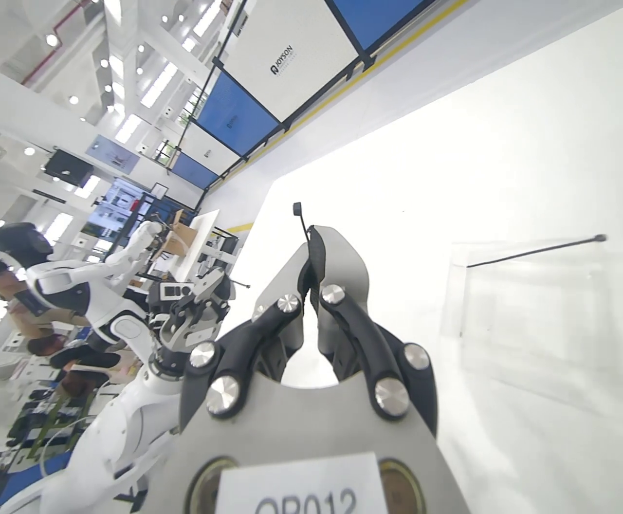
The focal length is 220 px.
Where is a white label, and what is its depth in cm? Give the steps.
Position in the image: (336, 484)
Endpoints: (219, 483), (381, 483)
Span in pixels = 381 - 219 = 162 px
Actual span ≈ 3.3 cm
Depth = focal length · actual span / span in pixels = 220 · 3.3 / 162 = 4.5 cm
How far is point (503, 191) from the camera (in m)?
0.250
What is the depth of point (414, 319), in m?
0.258
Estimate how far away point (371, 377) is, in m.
0.061
